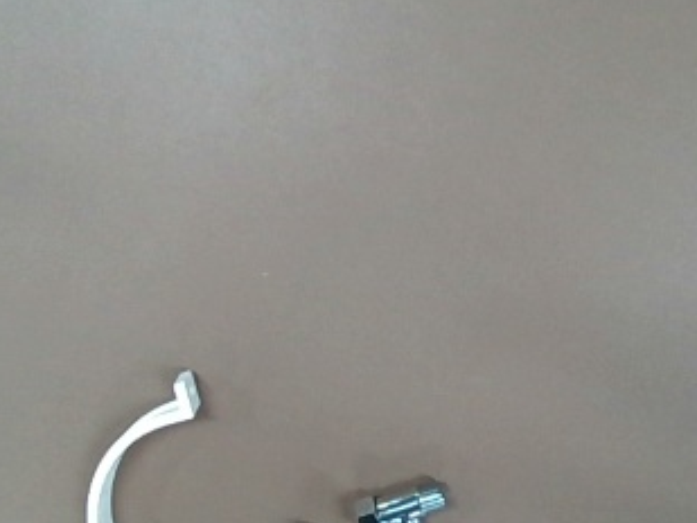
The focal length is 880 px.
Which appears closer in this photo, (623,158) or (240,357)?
(623,158)

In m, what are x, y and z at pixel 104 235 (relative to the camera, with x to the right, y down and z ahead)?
(-0.160, -0.017, 0.584)

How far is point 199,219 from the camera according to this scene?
1.892 ft

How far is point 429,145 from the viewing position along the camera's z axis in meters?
0.558

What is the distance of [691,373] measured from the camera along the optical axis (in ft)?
1.826

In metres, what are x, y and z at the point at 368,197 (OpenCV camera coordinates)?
(0.014, -0.041, 0.565)

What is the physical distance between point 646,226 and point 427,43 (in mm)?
180

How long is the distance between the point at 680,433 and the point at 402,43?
310 millimetres

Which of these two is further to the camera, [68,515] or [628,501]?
[68,515]

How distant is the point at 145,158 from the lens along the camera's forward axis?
1.889ft

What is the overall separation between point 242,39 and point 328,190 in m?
0.110

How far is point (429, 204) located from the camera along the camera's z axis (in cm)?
56.1

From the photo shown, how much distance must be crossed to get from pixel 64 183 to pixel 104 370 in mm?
127

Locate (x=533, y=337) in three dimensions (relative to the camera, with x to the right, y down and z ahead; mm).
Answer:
(121, 49, 564)

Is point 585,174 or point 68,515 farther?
point 68,515

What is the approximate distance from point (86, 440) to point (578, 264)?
350mm

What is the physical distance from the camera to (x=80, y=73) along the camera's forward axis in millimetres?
574

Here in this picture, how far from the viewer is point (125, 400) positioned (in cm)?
59.4

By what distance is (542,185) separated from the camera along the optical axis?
1.816ft

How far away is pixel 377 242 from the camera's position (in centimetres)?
56.7

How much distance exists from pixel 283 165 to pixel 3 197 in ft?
0.617
